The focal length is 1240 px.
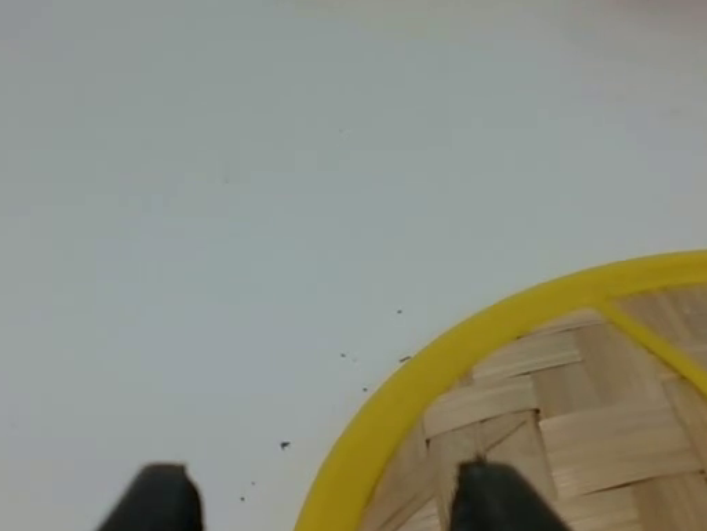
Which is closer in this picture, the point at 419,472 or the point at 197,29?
the point at 419,472

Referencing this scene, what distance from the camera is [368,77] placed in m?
0.424

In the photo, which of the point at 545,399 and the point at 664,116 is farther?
the point at 664,116

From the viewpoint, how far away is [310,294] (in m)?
0.342

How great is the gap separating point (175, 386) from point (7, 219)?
0.093 meters

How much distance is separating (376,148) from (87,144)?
94 mm

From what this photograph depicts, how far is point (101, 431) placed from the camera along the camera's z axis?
0.307 meters

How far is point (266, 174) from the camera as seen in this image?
384mm

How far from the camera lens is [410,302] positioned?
33.8 cm

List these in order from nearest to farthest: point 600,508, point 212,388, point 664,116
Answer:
point 600,508, point 212,388, point 664,116

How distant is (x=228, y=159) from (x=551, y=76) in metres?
0.113

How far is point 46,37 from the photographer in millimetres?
455

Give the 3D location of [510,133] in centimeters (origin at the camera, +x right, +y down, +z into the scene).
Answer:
(5.0, -4.2, 39.6)

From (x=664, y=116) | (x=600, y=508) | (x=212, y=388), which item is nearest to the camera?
(x=600, y=508)

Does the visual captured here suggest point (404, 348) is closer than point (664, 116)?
Yes

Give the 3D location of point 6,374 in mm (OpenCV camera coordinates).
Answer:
(-91, 29, 324)

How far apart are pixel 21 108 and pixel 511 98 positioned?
16.5cm

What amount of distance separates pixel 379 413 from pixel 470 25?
0.646 ft

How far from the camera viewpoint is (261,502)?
0.288 meters

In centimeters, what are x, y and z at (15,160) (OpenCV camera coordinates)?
(-10.9, -3.4, 39.7)

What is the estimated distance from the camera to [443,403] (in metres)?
0.295

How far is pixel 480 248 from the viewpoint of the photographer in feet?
1.157

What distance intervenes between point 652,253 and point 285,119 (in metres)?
0.128
